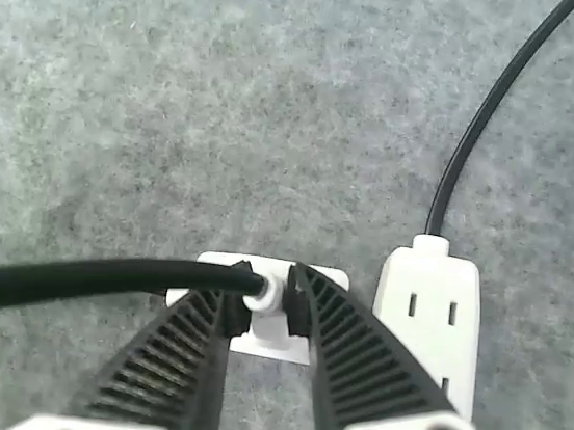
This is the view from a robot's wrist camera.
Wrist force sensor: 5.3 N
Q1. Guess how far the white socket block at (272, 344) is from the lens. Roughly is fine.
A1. ~14 cm.

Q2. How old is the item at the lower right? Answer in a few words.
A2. Can't tell from the photo

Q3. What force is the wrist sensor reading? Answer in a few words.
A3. 5.3 N

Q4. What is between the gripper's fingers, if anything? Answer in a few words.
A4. A white connector on a black cable

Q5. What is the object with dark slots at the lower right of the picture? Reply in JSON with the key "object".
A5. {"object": "white power socket"}

